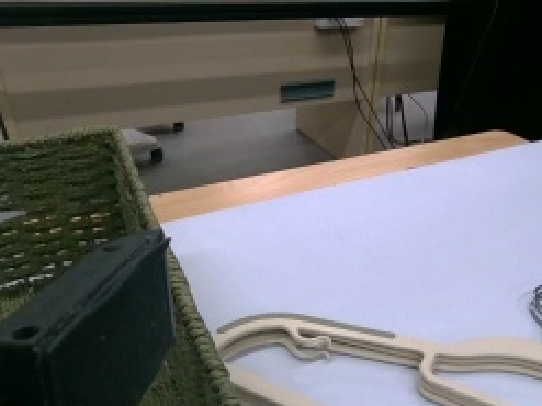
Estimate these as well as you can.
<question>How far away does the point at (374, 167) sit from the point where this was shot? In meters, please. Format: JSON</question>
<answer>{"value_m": 0.631}</answer>
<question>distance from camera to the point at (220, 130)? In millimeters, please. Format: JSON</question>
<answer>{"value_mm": 2347}</answer>
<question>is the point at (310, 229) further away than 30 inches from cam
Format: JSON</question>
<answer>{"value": false}</answer>
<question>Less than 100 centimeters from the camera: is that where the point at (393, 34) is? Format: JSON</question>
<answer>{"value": false}</answer>
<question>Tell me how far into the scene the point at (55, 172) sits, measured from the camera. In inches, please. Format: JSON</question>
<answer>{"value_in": 14.0}</answer>
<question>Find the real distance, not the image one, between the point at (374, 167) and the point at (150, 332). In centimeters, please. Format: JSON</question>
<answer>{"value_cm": 57.2}</answer>
